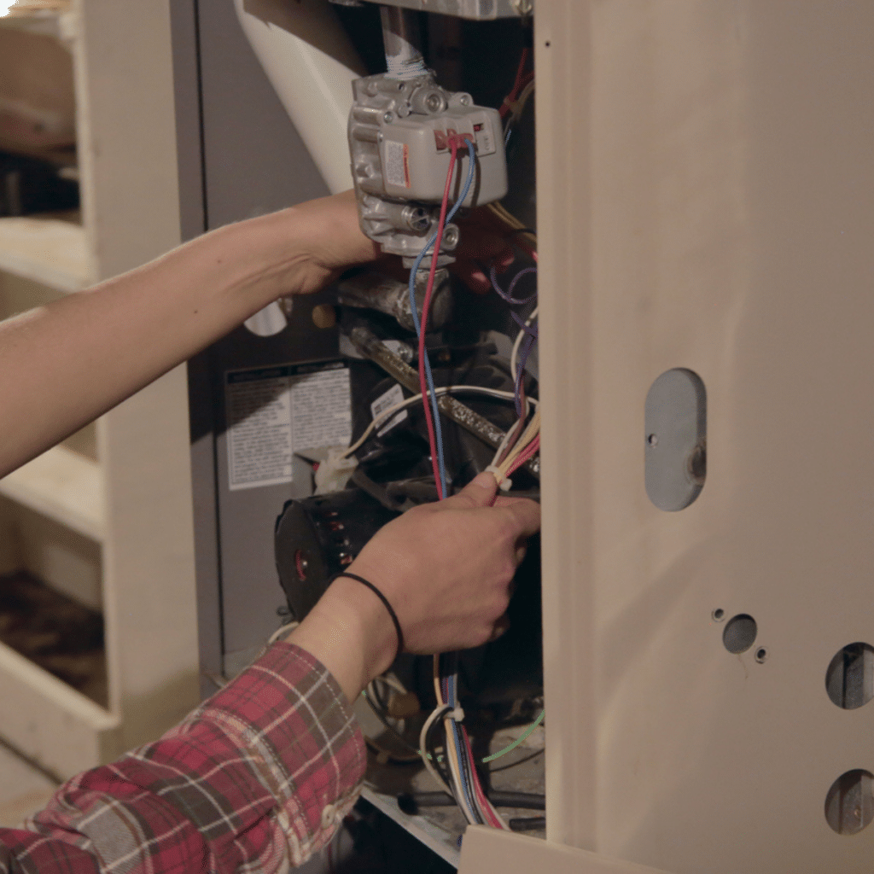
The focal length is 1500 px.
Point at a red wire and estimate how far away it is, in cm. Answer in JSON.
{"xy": [424, 315], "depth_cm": 98.5}
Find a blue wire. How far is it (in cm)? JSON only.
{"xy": [416, 321], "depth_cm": 105.6}
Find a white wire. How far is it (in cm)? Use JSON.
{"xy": [419, 399], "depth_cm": 118.9}
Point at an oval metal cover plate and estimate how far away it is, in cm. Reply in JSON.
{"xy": [676, 439], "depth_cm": 85.3}
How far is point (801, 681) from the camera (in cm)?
87.9
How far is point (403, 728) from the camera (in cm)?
121.3
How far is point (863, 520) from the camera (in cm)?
88.5
